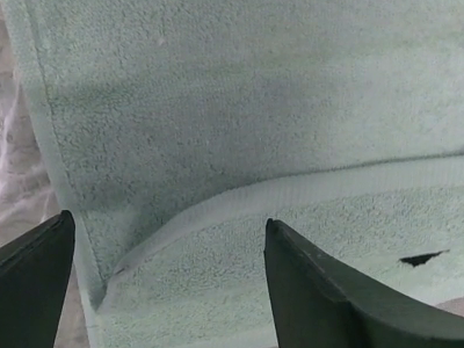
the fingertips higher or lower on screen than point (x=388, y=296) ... higher
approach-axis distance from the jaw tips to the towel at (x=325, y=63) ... 7 cm
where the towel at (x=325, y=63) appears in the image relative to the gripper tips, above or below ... above
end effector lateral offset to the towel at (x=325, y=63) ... right: 6 cm
